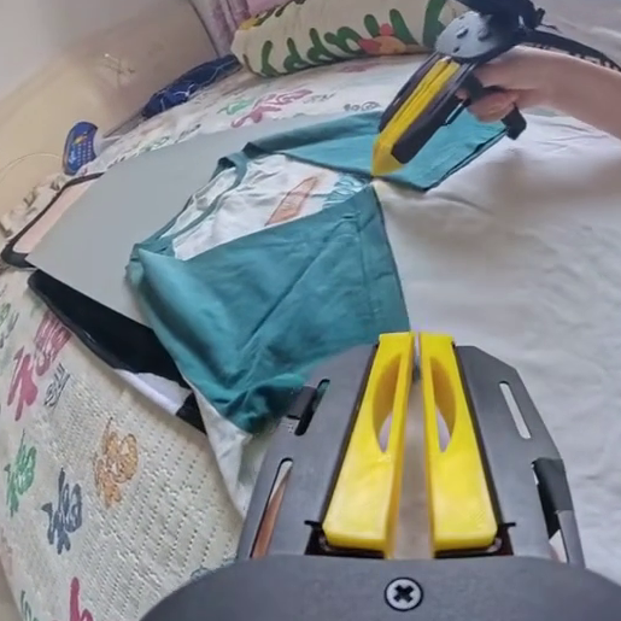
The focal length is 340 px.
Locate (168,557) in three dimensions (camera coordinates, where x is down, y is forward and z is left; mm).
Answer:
(267, 317, 183)

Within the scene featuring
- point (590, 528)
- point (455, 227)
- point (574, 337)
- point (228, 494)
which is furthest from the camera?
point (455, 227)

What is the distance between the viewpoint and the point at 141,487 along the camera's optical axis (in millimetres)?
380

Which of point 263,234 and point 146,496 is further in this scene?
point 263,234

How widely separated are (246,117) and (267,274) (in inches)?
39.43

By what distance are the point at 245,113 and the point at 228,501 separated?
1.367 meters

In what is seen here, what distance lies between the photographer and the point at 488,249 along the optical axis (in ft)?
1.212

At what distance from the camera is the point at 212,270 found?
54.5cm

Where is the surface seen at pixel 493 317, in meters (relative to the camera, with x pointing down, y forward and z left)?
(0.006, 0.314, -0.187)

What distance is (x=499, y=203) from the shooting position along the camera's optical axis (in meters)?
0.411

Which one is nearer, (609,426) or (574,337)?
(609,426)

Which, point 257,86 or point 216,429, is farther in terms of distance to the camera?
point 257,86

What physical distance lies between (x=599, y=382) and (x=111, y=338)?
713mm

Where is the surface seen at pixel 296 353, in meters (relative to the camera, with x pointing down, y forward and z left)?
(0.047, 0.381, 0.017)

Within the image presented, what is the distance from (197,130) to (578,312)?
1.603 meters

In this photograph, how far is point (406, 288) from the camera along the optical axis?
1.242 feet

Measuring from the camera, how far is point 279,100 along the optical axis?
3.883ft

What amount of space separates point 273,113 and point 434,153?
30.40 inches

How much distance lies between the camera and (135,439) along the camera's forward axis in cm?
42.6

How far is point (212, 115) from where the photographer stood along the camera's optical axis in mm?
1507

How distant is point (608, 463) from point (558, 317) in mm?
158

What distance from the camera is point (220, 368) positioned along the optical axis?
40.5 centimetres

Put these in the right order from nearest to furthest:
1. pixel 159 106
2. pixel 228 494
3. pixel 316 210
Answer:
1. pixel 228 494
2. pixel 316 210
3. pixel 159 106
